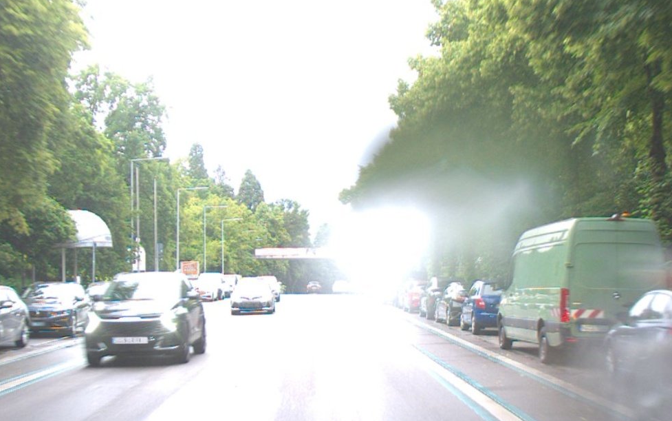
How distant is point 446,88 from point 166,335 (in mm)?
16370

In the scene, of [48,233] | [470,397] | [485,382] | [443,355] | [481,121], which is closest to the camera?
[470,397]

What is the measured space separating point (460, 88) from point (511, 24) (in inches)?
601

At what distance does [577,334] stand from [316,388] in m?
6.23

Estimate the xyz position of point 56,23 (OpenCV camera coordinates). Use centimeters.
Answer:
(-593, -376, 2375)

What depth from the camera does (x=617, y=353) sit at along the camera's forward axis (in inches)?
669

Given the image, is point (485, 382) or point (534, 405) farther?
point (485, 382)

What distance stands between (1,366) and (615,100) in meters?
14.8

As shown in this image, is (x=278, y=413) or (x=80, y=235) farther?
(x=80, y=235)

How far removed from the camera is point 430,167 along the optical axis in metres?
48.4

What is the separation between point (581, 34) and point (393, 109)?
3775 centimetres

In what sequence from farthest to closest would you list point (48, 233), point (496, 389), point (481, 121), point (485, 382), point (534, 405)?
point (48, 233) > point (481, 121) > point (485, 382) > point (496, 389) > point (534, 405)

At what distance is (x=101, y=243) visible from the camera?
51.4 metres

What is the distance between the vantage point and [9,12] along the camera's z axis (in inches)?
913

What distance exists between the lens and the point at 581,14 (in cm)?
1797

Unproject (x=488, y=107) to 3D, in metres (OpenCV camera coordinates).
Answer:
(4.62, -2.98, 33.95)

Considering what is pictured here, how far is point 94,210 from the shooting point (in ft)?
205

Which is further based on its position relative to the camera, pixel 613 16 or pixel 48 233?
pixel 48 233

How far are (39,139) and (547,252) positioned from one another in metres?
12.6

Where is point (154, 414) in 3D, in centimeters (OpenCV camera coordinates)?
(-206, 220, 1248)

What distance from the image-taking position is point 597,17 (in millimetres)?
17877

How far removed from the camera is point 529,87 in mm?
32934

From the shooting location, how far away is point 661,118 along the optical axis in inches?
991
